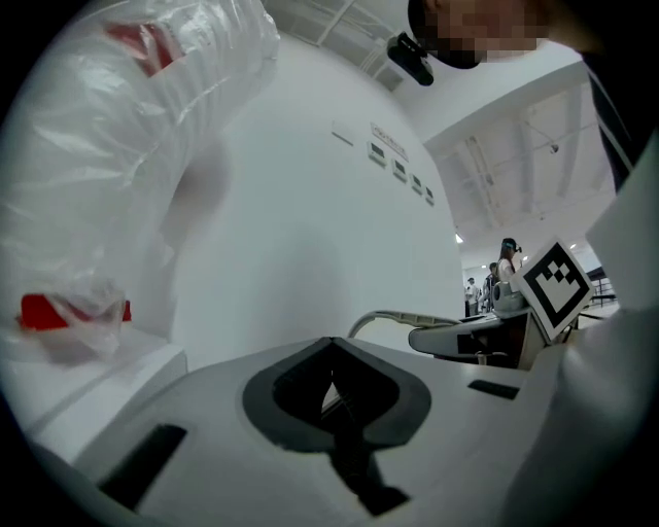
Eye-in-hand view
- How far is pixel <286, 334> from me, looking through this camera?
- 24.3 cm
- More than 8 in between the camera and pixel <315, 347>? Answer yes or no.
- No
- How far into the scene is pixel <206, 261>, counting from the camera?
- 20.1 cm
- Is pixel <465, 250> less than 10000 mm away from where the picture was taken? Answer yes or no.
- Yes
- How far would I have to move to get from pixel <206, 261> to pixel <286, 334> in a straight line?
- 17.3 cm
